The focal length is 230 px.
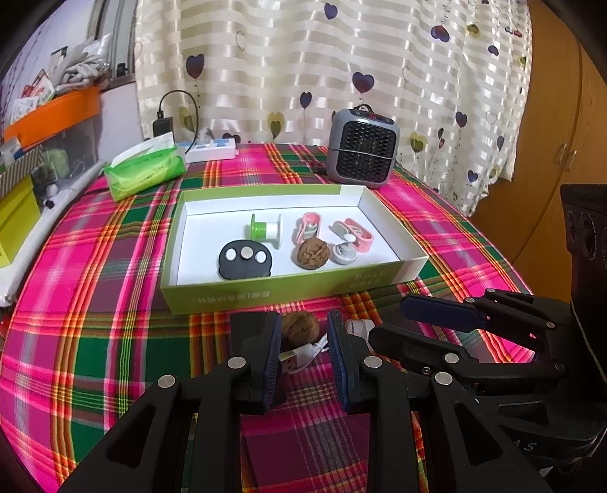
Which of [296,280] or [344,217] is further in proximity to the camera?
[344,217]

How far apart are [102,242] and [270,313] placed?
0.823ft

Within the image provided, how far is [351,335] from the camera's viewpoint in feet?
0.309

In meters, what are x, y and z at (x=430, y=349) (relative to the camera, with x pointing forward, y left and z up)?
(0.095, -0.062, -0.045)

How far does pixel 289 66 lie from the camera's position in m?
0.416

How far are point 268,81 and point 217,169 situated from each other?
0.304m

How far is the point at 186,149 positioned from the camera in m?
0.384

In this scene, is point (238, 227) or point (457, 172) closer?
point (238, 227)

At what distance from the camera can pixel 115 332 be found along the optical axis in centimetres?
14.0

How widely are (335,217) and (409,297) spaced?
17.8cm

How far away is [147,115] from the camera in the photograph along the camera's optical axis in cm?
38.6

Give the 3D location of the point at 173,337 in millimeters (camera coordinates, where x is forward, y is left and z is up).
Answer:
(152, 99, -61)

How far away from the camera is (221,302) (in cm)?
16.7

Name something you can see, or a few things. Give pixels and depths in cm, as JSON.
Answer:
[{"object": "loose walnut", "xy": [299, 327], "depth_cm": 15.4}, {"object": "green box", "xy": [288, 294], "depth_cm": 18.3}]

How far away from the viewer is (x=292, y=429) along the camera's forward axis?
120 mm

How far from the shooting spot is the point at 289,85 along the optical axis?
0.447 meters

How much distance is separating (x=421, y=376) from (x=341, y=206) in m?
0.277

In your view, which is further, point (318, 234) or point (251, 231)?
point (318, 234)
